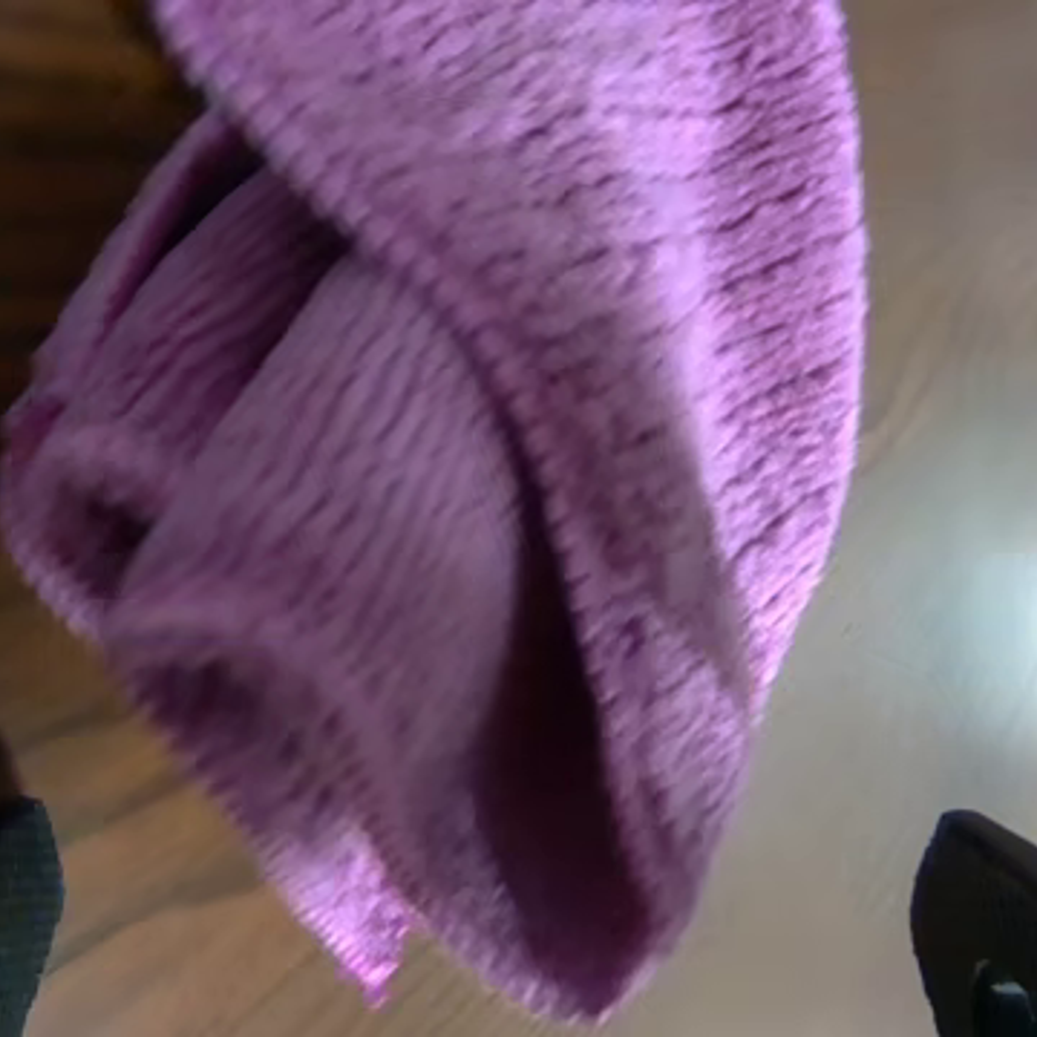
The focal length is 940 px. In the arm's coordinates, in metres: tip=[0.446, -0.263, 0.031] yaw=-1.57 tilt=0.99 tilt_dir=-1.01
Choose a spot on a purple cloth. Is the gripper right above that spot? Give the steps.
Purple cloth: at (430, 427)
Where the gripper would land: (471, 851)
Offset right in the image ≈ -0.012 m
Offset up in the image ≈ 0.042 m
Image right, in the arm's axes = (cos(yaw), sin(yaw)) = (cos(-1.57), sin(-1.57)) = (0.001, -1.000)
Image up, in the arm's axes = (-sin(yaw), cos(yaw)) = (1.000, 0.001)
Move = offset right × image right + offset up × image up = -0.012 × (0.001, -1.000) + 0.042 × (1.000, 0.001) = (0.042, 0.012) m
Goal = tip + move = (0.446, -0.263) + (0.042, 0.012) = (0.488, -0.251) m
Distance to move = √(0.042² + 0.012²) = 0.044 m
Lined up (within 0.02 m)? 0.044 ≥ 0.02, so no
